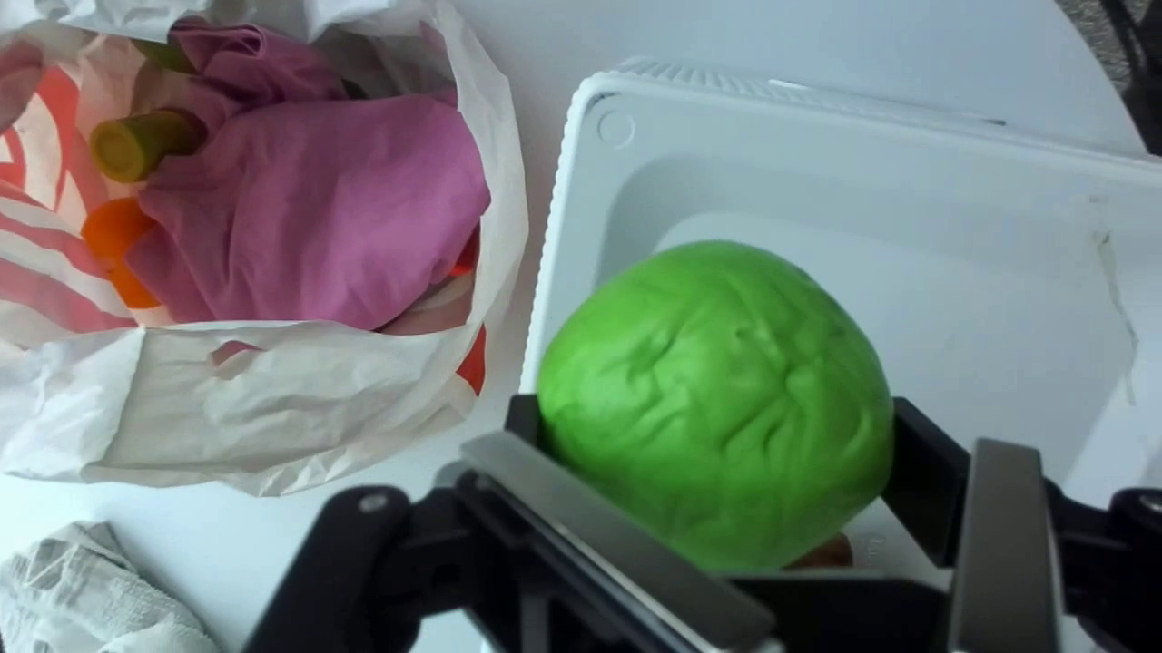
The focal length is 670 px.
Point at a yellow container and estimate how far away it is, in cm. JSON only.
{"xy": [135, 150], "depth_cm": 41.6}
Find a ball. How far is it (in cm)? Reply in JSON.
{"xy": [716, 391], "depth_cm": 12.1}
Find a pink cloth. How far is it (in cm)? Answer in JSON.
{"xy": [335, 199], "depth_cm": 40.6}
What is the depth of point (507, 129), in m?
0.365
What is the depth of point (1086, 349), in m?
0.239
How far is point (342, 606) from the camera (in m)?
0.081
